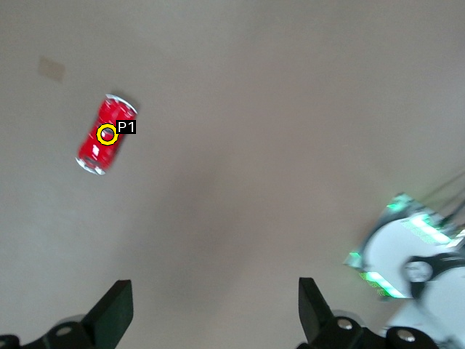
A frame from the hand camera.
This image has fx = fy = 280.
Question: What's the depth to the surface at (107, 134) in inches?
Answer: 15.4

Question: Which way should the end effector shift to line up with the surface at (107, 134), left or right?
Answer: left

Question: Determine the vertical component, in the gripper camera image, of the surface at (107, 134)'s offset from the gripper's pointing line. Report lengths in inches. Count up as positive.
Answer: +4.0

